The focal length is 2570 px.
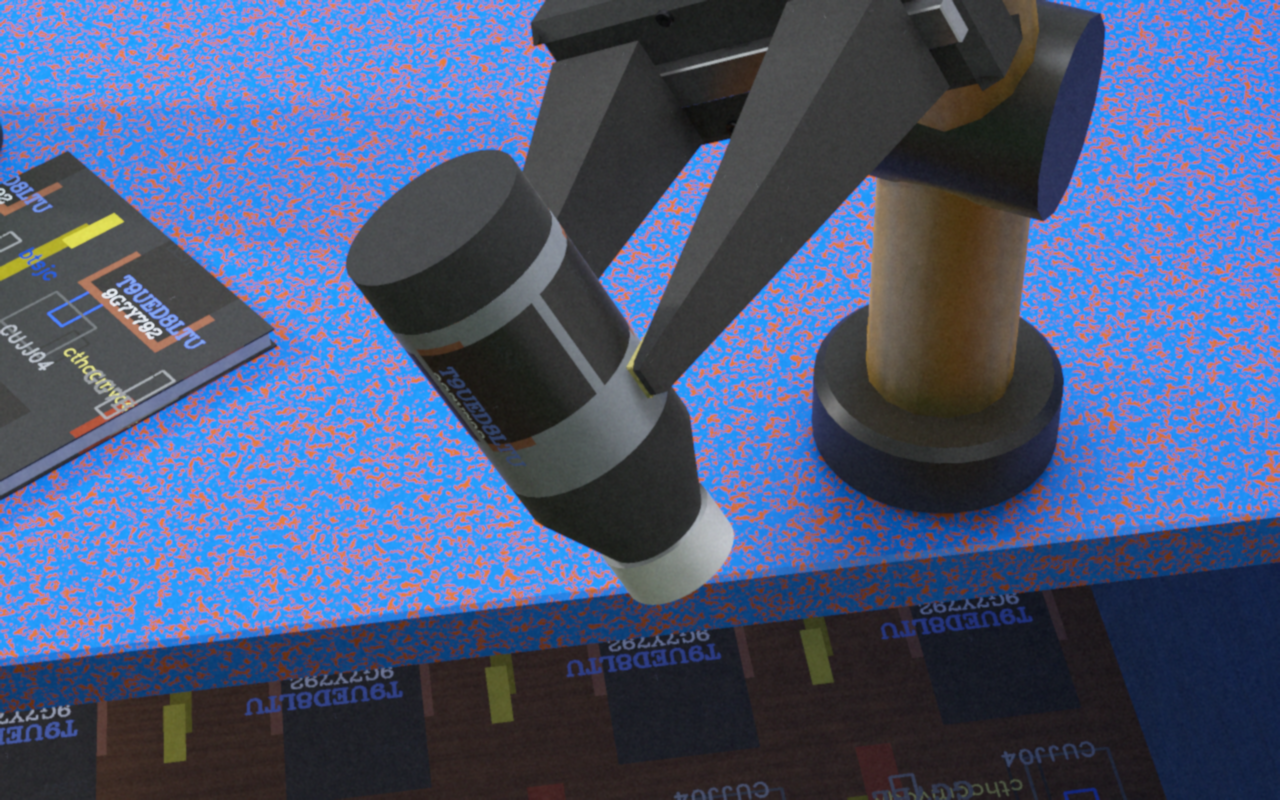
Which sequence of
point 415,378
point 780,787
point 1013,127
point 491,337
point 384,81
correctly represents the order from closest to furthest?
point 491,337 → point 1013,127 → point 415,378 → point 384,81 → point 780,787

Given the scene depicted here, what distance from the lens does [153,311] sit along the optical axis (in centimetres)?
104.8

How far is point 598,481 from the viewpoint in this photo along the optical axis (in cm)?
58.6

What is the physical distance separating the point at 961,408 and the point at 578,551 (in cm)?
15.3

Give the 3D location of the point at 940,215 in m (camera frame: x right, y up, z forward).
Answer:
(0.104, 0.064, 0.893)

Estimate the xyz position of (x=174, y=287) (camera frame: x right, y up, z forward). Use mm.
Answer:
(-192, 46, 1058)

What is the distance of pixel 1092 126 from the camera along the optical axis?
1.14 metres

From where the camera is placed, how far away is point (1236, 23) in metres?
1.19

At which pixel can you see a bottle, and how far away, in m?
(541,370), 0.570 m

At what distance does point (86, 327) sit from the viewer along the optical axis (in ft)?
3.42

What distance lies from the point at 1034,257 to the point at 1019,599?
93.0 centimetres

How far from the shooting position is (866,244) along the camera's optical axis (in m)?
1.08

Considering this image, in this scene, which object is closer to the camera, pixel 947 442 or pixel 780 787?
pixel 947 442

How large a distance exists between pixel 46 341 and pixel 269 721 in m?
0.90

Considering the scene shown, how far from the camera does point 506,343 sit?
56.5 centimetres

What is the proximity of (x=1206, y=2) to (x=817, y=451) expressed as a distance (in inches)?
13.94

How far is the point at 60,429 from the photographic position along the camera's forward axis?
3.278ft

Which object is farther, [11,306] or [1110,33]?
[1110,33]
